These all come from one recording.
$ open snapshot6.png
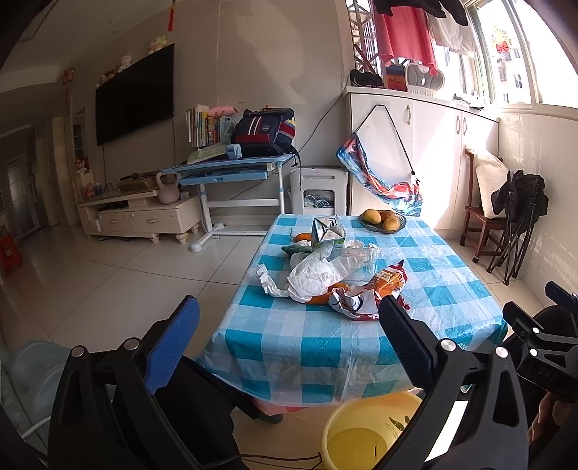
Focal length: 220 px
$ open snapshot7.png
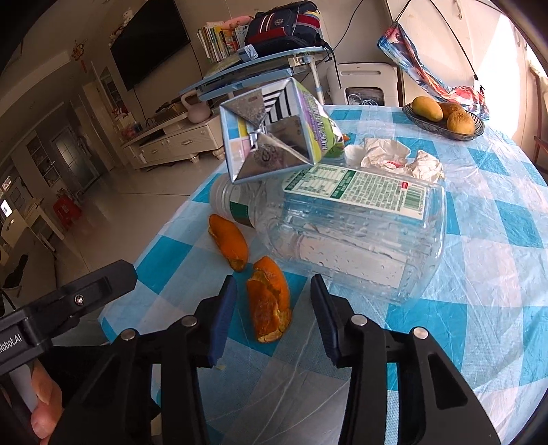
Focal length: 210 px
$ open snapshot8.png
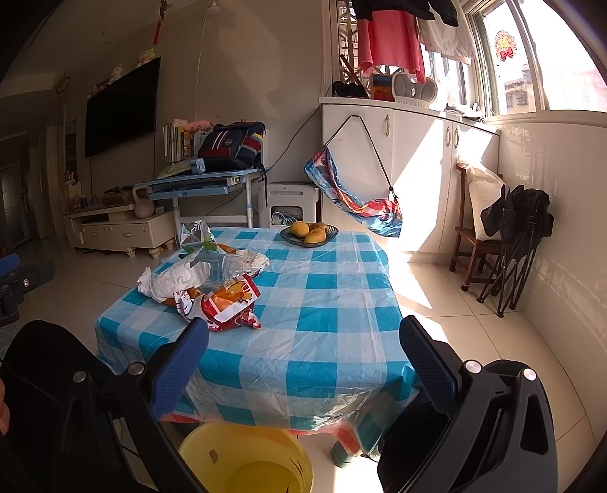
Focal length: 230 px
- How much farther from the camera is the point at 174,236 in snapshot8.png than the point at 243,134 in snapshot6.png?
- 0.528 m
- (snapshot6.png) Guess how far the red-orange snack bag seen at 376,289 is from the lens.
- 0.308 m
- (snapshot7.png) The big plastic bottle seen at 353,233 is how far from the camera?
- 0.090 m
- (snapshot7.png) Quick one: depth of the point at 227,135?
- 0.093 m
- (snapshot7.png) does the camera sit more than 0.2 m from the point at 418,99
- Yep
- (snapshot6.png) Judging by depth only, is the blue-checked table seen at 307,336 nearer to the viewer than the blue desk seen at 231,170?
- Yep
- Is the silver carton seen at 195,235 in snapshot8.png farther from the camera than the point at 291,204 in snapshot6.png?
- Nope
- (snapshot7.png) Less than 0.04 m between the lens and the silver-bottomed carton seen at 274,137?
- Nope
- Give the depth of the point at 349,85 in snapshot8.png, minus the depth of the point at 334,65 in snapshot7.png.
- 0.529 m
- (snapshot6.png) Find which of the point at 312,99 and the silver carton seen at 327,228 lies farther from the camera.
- The point at 312,99
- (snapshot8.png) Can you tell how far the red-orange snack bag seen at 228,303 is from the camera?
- 0.295 m
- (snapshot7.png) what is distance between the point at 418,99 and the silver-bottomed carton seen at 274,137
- 0.334 m
